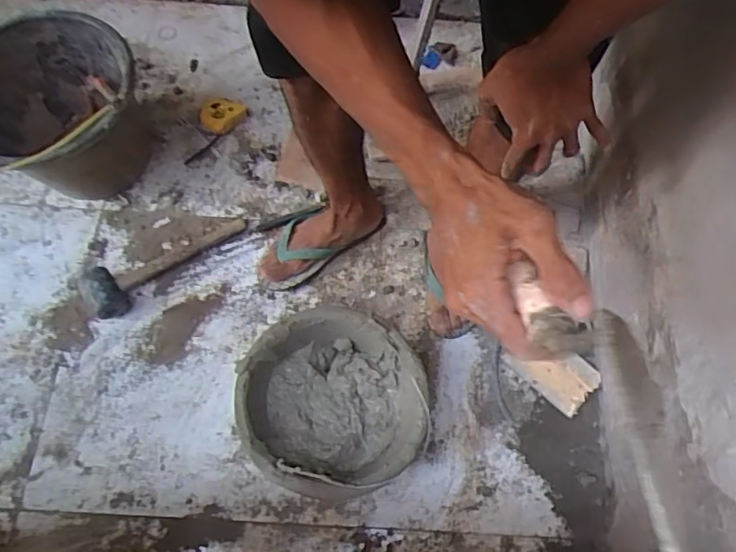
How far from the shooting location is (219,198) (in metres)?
1.091

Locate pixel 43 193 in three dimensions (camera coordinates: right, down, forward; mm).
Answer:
(-561, -143, 1066)

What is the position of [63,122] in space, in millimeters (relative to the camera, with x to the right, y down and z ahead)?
(-543, -275, 1097)

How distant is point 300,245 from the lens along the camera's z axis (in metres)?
1.000

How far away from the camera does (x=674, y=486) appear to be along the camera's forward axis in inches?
25.59

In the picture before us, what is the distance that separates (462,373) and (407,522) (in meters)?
0.246

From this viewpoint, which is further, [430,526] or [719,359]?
[430,526]

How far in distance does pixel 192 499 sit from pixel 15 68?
762mm

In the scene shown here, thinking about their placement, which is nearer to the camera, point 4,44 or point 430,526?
point 430,526

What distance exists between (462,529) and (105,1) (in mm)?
1220

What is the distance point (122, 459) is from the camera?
925 mm

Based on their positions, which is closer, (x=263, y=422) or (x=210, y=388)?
(x=263, y=422)

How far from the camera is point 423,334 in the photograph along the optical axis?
3.280ft

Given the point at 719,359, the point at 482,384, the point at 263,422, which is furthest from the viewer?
the point at 482,384

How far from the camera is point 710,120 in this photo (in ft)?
1.988

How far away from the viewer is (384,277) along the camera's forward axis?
104.0cm

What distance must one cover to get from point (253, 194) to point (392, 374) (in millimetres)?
446

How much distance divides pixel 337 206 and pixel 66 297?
0.475 m

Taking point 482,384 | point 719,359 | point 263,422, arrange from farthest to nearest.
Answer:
point 482,384, point 263,422, point 719,359

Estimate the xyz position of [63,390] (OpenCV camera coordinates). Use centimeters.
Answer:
(-47.4, 17.9, 95.6)

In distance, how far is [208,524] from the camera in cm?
89.6

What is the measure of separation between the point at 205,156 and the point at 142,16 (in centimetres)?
37.1

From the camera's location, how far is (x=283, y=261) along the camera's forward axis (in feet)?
3.268
